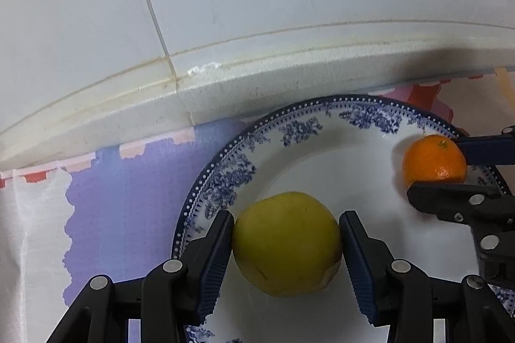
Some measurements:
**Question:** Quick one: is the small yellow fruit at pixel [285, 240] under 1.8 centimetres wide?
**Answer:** no

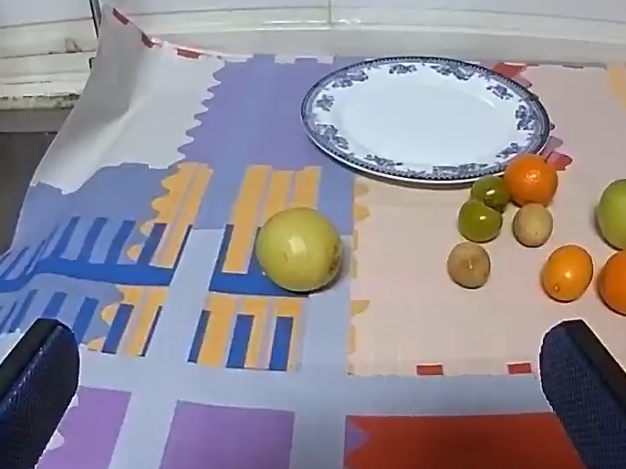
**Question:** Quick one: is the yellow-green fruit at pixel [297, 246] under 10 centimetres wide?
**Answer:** yes

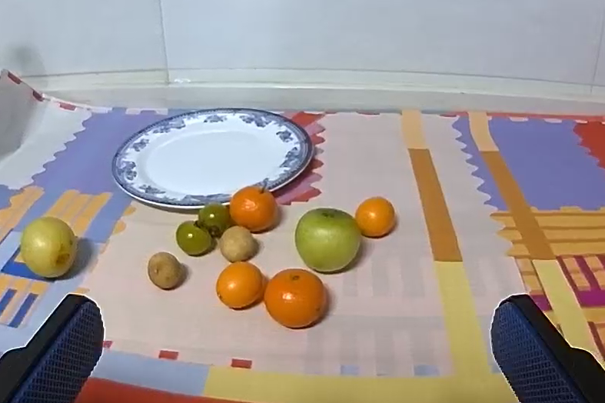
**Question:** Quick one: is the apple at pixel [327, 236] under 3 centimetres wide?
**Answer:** no

